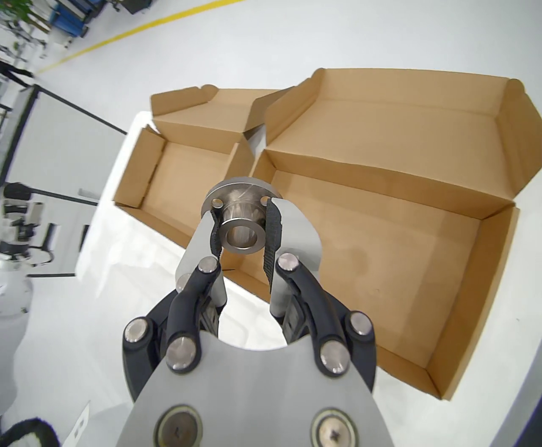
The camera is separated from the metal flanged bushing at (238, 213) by 12.4 cm.
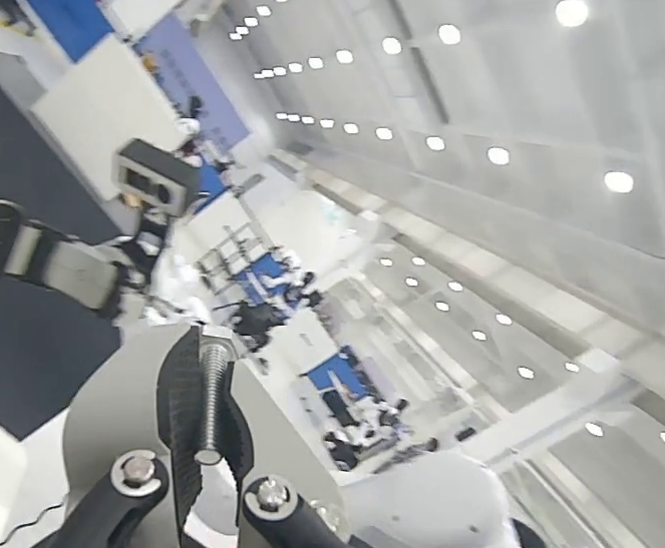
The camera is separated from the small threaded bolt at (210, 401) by 11.8 cm.
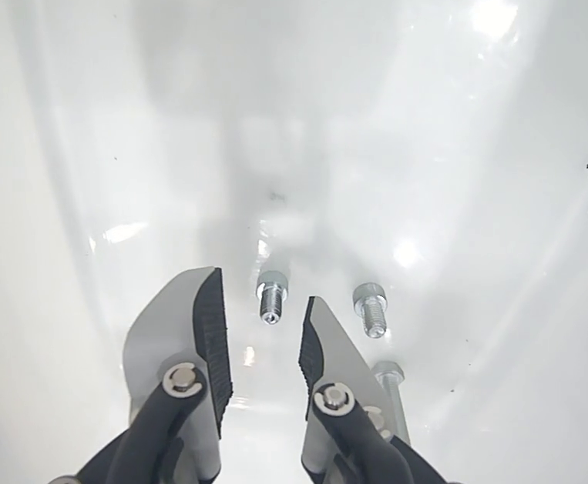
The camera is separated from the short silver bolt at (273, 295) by 14.0 cm.
